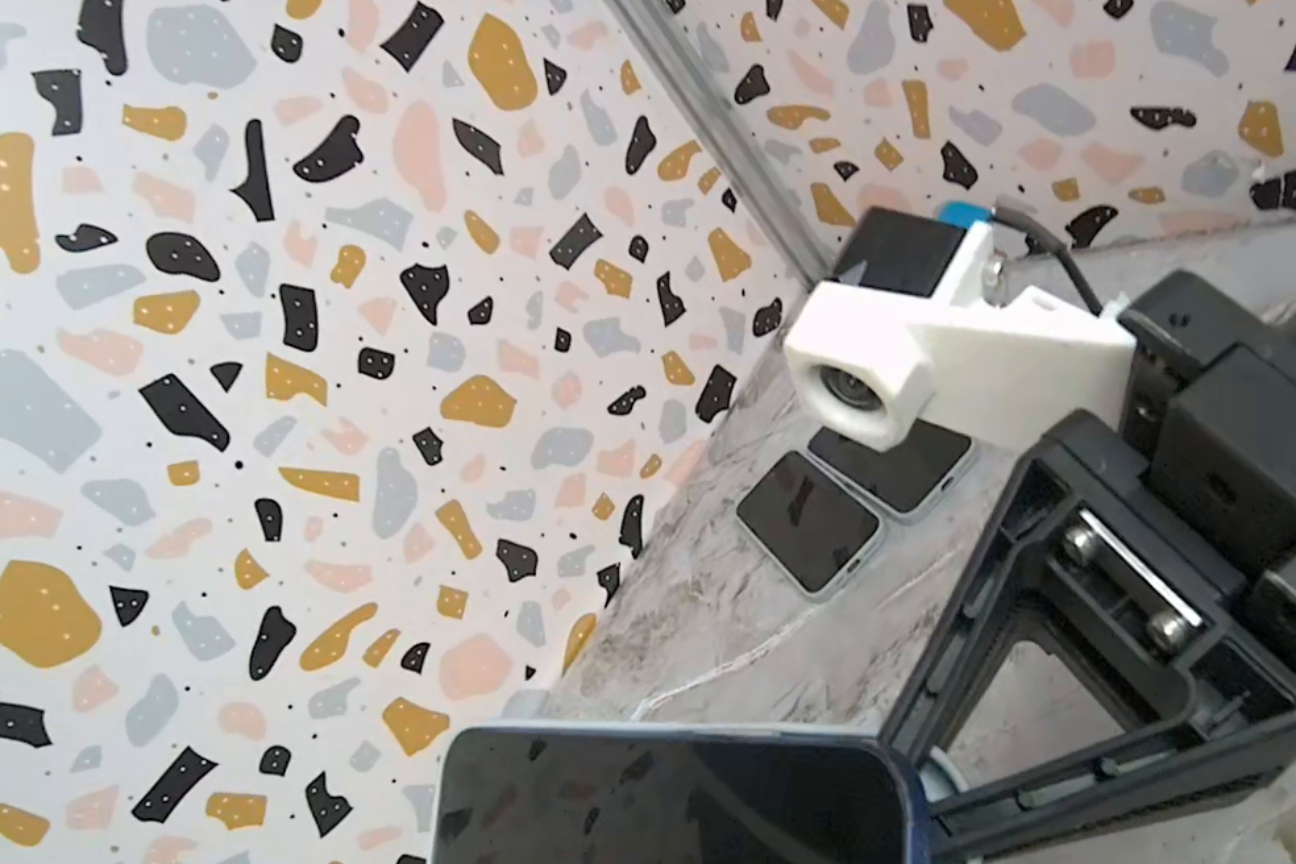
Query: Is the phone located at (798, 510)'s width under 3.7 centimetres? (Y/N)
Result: N
